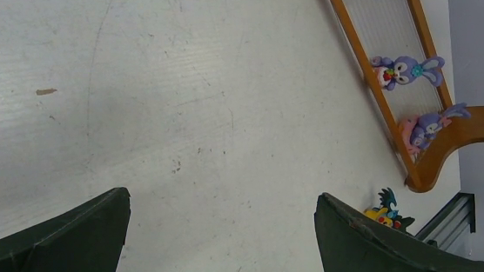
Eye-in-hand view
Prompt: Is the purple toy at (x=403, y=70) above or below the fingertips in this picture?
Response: Above.

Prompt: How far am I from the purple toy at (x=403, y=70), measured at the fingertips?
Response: 38.5 centimeters.

